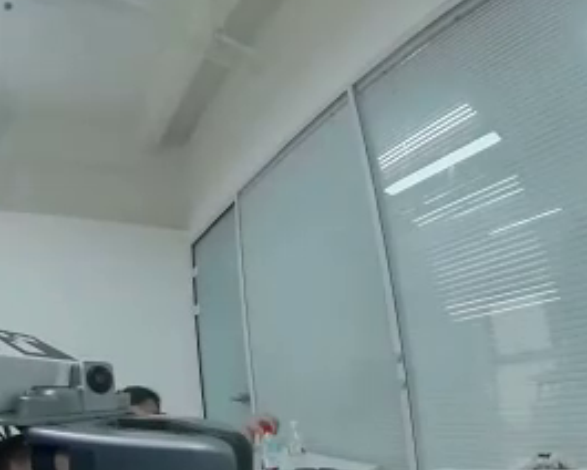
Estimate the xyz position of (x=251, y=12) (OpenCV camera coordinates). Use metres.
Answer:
(-0.303, -1.571, 2.219)

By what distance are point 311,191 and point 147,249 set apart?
68.90 inches

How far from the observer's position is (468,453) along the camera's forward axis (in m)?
0.810

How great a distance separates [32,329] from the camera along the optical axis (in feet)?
6.822

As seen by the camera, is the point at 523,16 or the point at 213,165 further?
the point at 213,165

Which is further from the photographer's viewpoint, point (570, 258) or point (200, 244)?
point (200, 244)

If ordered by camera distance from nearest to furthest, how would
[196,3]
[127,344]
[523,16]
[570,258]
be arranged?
[570,258]
[523,16]
[196,3]
[127,344]

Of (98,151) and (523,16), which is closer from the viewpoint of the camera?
(523,16)

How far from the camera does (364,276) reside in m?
1.271

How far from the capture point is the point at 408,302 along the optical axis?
1100 millimetres

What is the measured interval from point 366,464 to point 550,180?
46.21 inches

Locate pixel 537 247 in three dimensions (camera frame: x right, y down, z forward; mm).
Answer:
(662, 10, 790)

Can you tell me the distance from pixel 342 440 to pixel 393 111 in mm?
1357

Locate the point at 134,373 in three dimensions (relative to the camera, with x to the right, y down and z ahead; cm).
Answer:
(-125.2, 102.6, 231.1)

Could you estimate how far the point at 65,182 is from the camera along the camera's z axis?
258.4cm

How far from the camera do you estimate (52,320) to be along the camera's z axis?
217.7 cm

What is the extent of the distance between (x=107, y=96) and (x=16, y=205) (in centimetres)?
112.6

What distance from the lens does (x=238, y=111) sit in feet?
7.954

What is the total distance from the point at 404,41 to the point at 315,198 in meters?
0.771

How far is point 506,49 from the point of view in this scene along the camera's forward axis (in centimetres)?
93.2

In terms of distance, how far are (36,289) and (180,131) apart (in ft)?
6.236

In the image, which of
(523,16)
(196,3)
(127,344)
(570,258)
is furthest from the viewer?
(127,344)

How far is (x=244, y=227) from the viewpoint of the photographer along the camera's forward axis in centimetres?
211.4
